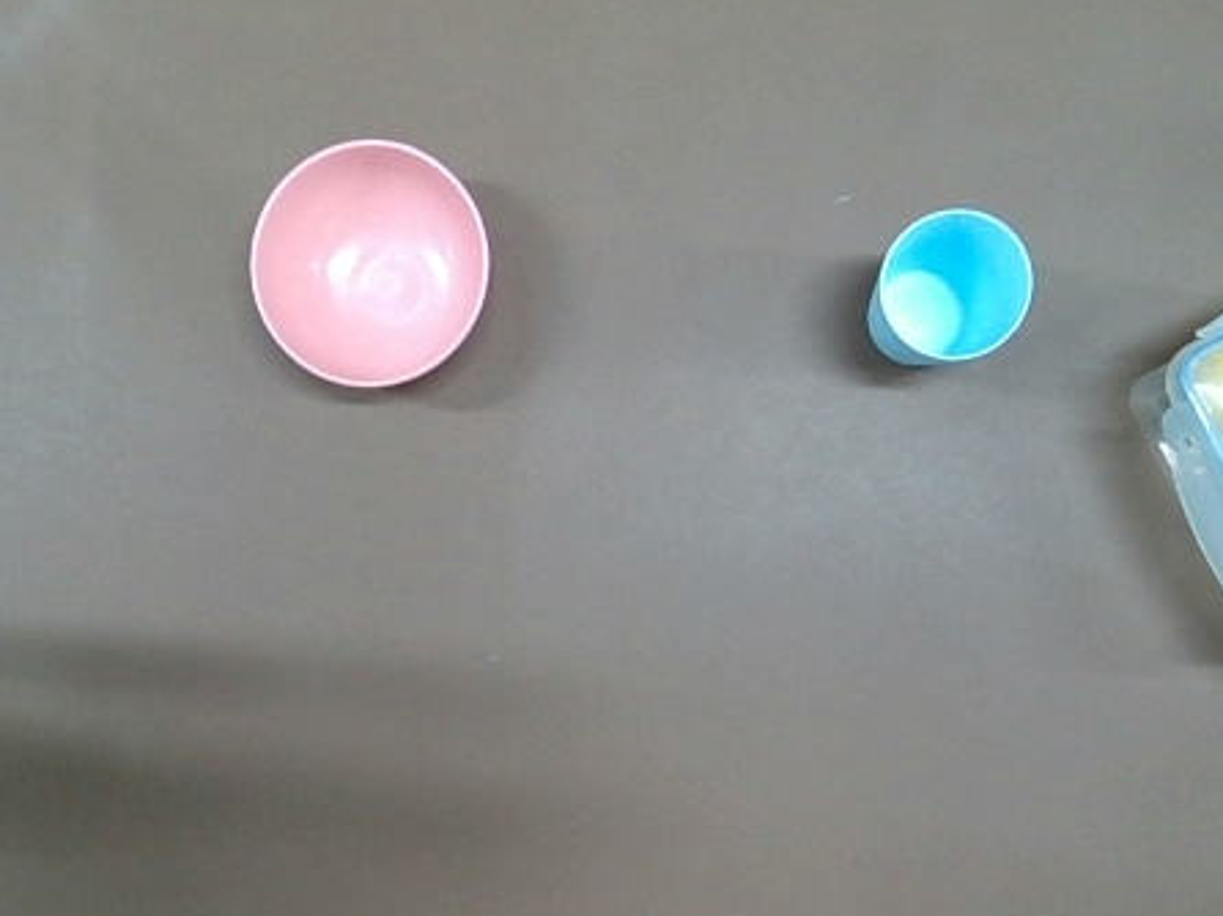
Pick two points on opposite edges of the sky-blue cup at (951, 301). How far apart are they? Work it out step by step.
Physical size: about 8.5 cm
Edges: (951, 209), (951, 360)
Size in the image = 360 - 209 = 151 px
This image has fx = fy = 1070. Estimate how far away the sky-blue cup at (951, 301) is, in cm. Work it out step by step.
Depth = focal length * physical size / size in the image = 1070 * 8.5 / 151 = 60.2 cm
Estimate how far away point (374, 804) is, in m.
0.653
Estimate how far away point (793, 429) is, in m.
0.619
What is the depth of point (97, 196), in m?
0.633
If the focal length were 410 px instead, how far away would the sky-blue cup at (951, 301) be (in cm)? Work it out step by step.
Depth = focal length * physical size / size in the image = 410 * 8.5 / 151 = 23.1 cm
